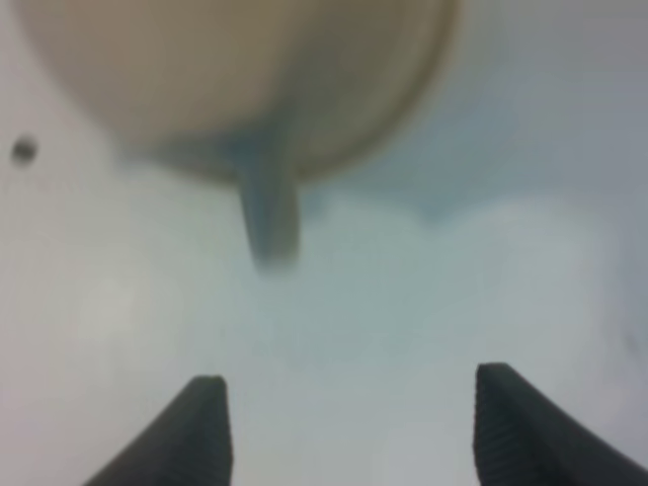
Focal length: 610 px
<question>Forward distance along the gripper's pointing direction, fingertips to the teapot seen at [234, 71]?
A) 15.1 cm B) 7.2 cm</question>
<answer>B) 7.2 cm</answer>
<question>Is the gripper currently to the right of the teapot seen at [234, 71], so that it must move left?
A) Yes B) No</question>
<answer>A) Yes</answer>
